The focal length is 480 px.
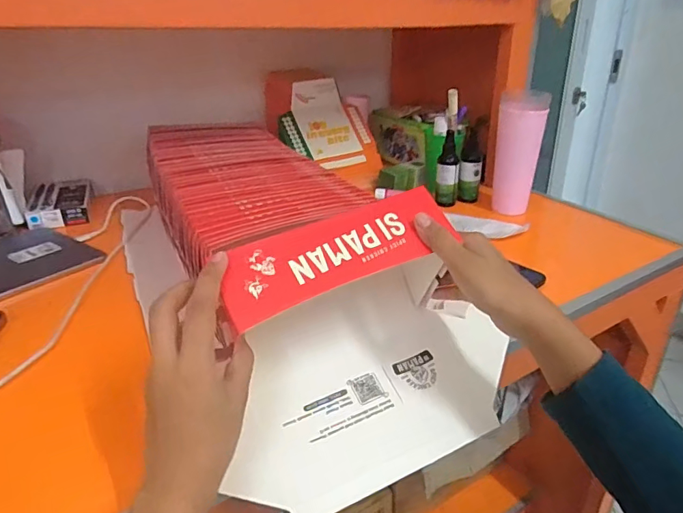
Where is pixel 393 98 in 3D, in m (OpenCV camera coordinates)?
(0.121, -0.354, 1.064)

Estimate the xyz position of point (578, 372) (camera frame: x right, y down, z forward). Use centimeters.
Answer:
(15.8, 7.7, 30.4)

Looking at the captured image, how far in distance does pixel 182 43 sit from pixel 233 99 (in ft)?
0.429

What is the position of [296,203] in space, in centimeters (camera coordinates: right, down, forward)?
(-4.2, -5.2, 47.2)

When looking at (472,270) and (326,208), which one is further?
(326,208)

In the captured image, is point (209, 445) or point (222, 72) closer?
point (209, 445)

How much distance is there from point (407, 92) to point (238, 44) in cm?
35.5

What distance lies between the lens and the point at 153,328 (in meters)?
0.309

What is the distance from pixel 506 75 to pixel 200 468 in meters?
0.755

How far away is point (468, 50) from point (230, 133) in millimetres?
454

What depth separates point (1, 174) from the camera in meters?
0.699

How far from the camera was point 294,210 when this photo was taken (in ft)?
1.494

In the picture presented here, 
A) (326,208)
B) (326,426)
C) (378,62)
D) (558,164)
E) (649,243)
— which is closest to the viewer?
(326,426)

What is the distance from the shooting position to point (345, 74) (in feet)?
3.338

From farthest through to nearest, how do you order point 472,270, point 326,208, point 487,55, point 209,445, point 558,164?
point 558,164
point 487,55
point 326,208
point 472,270
point 209,445

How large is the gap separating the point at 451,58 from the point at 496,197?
0.302m

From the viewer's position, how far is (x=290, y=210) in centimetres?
45.6

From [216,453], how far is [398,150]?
79.9cm

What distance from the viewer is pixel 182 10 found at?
0.871 meters

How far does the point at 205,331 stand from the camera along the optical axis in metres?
0.300

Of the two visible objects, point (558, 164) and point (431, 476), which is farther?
point (558, 164)

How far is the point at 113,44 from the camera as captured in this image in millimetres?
861

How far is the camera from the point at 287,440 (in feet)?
1.196
